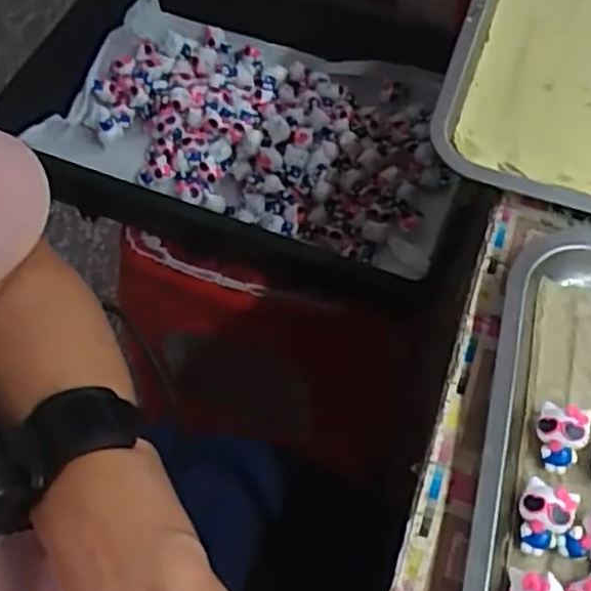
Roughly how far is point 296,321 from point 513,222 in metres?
0.301

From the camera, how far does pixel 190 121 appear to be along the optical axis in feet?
2.504

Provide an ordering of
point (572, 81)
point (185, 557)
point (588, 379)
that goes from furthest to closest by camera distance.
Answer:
point (572, 81)
point (588, 379)
point (185, 557)

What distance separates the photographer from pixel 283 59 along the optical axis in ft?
2.740

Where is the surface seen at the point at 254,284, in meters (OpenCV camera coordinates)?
(-0.038, -0.010, 0.702)

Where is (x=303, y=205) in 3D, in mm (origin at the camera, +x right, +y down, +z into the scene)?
(9, -88, 722)

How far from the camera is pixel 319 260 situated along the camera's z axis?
0.616 metres

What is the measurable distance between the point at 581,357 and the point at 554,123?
6.81 inches

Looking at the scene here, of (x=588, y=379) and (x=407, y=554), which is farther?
(x=588, y=379)

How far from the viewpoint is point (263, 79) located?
0.791 meters

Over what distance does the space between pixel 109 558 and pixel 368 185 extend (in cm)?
49.9

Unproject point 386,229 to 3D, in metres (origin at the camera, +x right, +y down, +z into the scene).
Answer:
(0.089, -0.063, 0.708)

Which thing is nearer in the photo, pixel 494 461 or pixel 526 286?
pixel 494 461

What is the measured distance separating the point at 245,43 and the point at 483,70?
0.412m

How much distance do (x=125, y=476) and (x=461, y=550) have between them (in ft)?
0.533

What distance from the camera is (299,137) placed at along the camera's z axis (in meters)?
0.738

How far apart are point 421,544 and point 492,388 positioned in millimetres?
91

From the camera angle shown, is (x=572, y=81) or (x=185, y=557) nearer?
(x=185, y=557)

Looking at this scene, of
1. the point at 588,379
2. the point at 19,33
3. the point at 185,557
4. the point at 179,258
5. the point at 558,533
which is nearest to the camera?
the point at 185,557

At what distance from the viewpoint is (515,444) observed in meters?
0.369

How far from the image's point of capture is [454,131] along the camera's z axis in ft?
1.511

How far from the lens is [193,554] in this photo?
29.1cm

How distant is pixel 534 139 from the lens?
0.478 m
